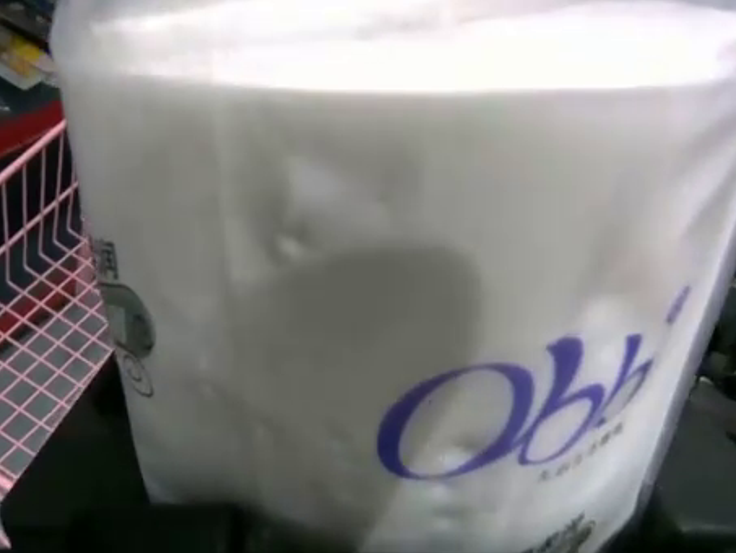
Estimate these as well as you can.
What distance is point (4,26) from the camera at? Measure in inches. 32.7
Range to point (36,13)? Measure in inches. 35.0
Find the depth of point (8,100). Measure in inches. 30.3
